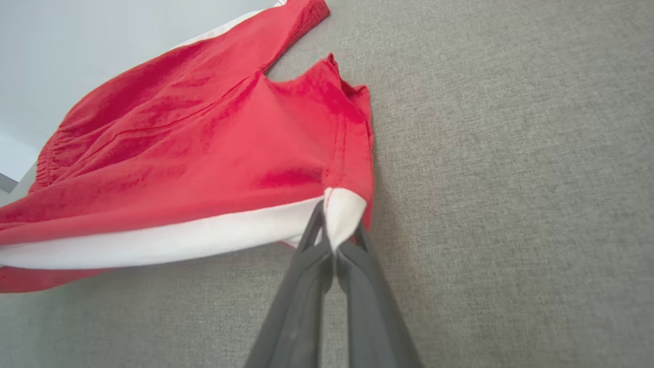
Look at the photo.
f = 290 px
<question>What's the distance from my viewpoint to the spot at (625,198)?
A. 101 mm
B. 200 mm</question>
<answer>A</answer>
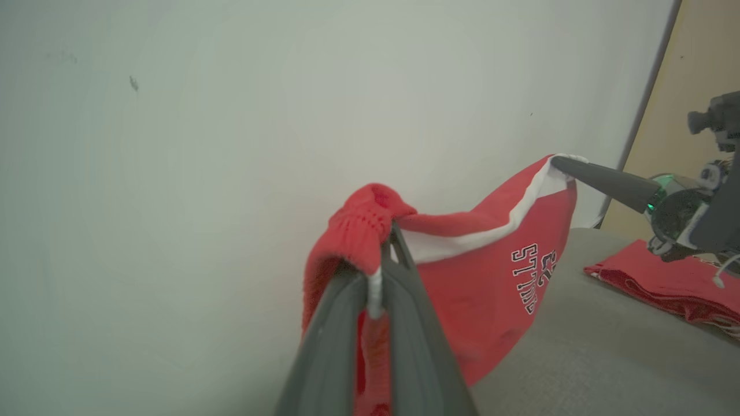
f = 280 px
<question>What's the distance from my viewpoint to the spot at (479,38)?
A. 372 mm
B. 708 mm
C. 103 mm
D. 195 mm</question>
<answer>A</answer>
